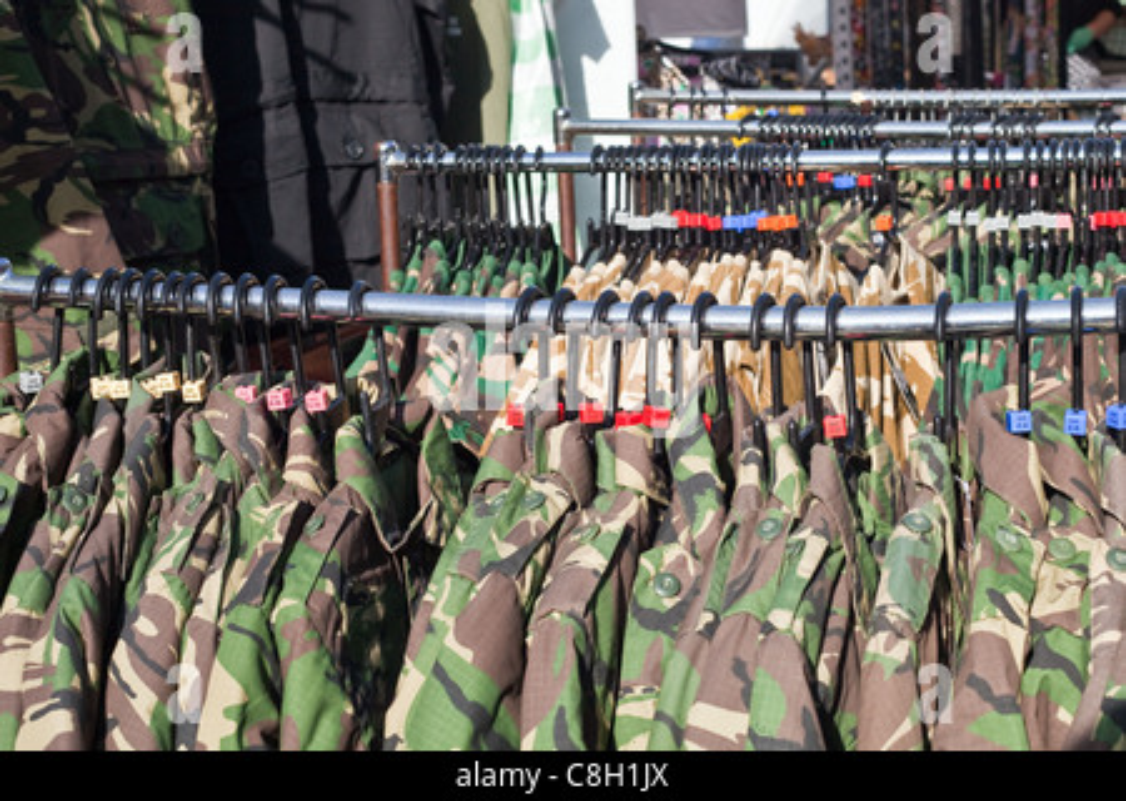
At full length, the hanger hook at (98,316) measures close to 9 centimeters.
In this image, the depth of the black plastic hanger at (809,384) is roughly 168 centimeters.
